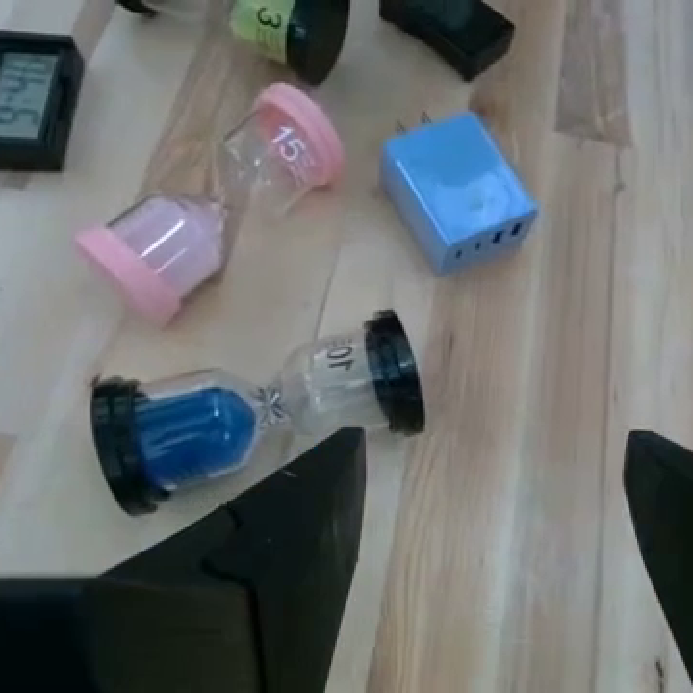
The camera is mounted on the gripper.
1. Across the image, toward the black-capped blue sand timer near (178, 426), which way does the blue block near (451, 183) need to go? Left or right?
left
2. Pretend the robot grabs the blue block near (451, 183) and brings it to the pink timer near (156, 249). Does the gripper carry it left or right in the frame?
left
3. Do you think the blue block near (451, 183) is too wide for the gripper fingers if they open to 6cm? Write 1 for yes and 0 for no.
0
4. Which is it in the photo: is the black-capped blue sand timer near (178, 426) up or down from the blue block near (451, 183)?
down
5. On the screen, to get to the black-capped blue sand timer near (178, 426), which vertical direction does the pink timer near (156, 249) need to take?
down
